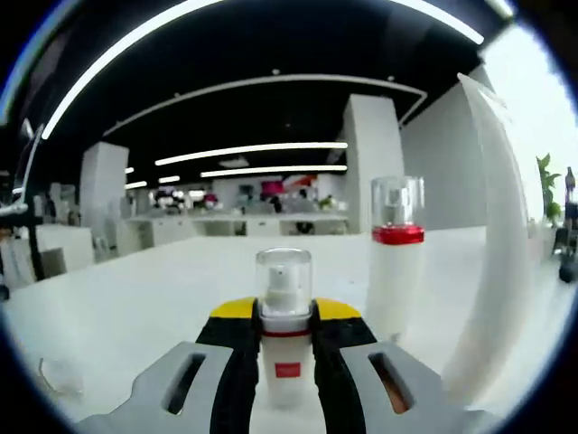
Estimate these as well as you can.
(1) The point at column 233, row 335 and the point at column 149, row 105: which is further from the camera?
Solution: The point at column 149, row 105, it's more distant.
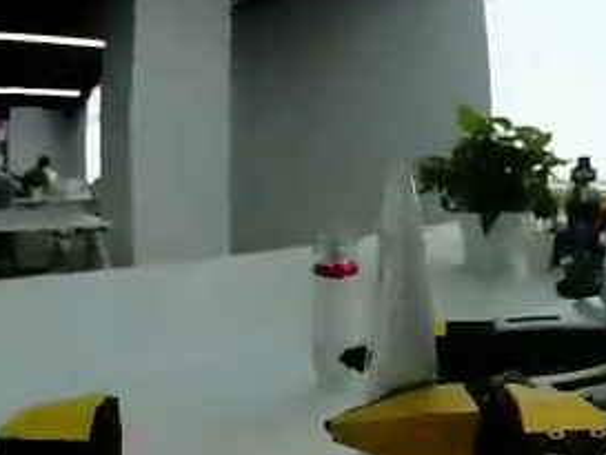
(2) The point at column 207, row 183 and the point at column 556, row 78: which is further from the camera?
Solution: The point at column 207, row 183, it's more distant.
